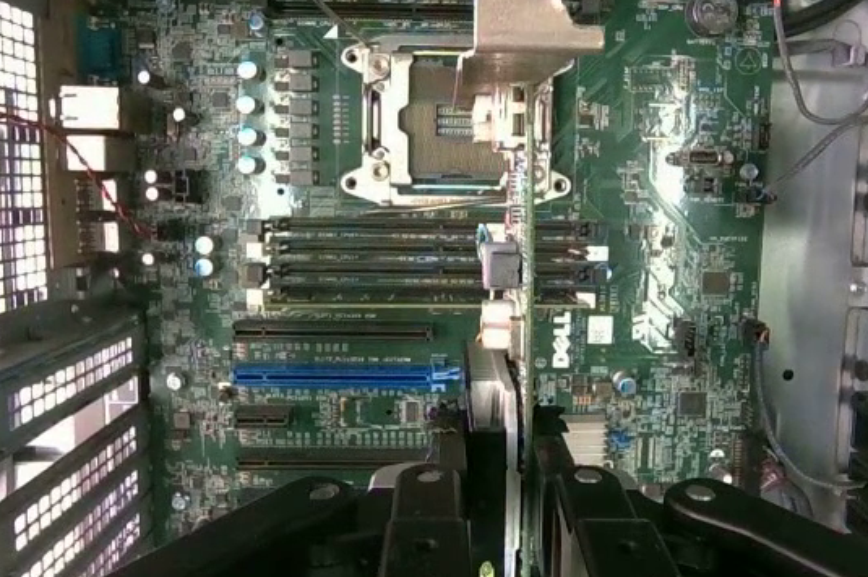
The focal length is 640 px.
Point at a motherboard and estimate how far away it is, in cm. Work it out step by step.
Location: (399, 200)
Endpoints: (88, 226), (761, 226)
Apparent span = 761 - 88 = 673 px
Actual span ≈ 30.1 cm
Depth = focal length * actual span / apparent span = 640 * 30.1 / 673 = 28.6 cm
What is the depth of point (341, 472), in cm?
30.1
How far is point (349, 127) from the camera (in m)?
0.285
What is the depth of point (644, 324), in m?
0.298
